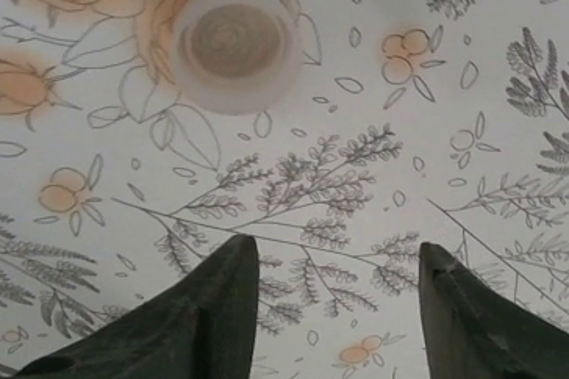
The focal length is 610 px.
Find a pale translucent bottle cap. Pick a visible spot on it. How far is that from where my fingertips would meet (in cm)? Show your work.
Where the fingertips would meet: pixel (336, 251), depth ≈ 14.9 cm
Pale translucent bottle cap: pixel (235, 43), depth ≈ 16.3 cm
Forward = object depth - fingertip depth = 16.3 - 14.9 = 1.4 cm
Right of the fingertips ≈ -2.7 cm
Down from the fingertips ≈ -5.3 cm
Straight-line distance = √(forward² + right² + down²) = √(1.4² + (-2.7)² + (-5.3)²) = 6.1 cm
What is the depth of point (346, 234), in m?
0.216
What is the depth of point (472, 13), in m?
0.172
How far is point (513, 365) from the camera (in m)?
0.073
